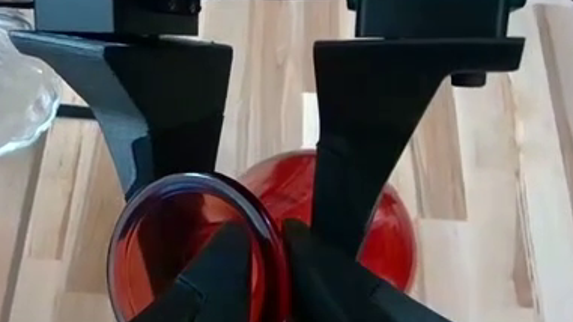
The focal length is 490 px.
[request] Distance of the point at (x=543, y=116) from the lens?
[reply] 45.2 cm
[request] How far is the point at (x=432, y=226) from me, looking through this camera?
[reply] 40.0 cm
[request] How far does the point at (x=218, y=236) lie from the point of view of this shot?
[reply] 9.3 cm
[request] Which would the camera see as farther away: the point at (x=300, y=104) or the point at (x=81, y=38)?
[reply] The point at (x=300, y=104)
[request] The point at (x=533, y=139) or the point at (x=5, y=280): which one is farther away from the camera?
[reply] The point at (x=533, y=139)
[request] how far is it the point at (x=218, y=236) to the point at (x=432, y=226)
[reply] 33.4 cm
